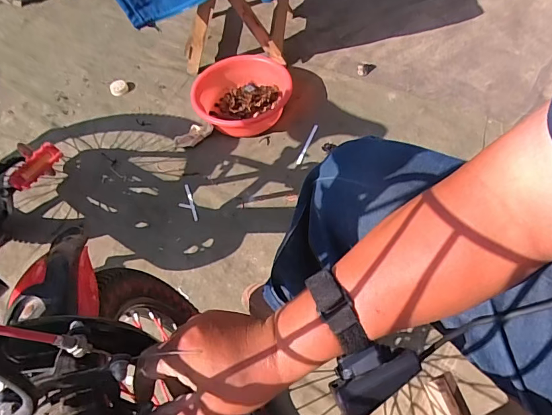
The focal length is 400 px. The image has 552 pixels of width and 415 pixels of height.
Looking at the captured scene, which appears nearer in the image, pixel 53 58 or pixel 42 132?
pixel 42 132

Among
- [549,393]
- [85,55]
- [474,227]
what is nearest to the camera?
[474,227]

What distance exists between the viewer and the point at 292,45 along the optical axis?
1219 millimetres

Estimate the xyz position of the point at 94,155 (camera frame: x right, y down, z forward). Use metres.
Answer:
(-0.491, -0.140, 1.072)

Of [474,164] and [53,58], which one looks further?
[53,58]

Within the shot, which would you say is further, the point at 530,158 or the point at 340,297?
the point at 340,297

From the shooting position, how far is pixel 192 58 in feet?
3.830

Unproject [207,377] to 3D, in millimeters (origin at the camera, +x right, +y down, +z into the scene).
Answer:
(-51, 127, 296)

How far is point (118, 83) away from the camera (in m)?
1.211

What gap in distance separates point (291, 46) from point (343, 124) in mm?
338

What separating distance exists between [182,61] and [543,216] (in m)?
1.203

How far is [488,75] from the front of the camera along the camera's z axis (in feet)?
3.525

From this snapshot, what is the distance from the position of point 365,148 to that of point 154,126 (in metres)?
0.867

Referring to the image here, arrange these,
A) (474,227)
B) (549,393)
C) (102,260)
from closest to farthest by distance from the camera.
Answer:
(474,227)
(549,393)
(102,260)

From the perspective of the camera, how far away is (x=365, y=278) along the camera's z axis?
0.996 ft

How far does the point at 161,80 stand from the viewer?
1221 millimetres

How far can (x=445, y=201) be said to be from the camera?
0.941ft

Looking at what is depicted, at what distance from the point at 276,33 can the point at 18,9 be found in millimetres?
1018

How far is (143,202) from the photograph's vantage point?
987 mm

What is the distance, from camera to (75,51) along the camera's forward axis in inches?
52.64

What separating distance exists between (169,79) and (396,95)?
675mm

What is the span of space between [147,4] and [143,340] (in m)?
0.843

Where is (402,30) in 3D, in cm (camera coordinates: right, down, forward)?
(40.0, -56.0, 126.1)
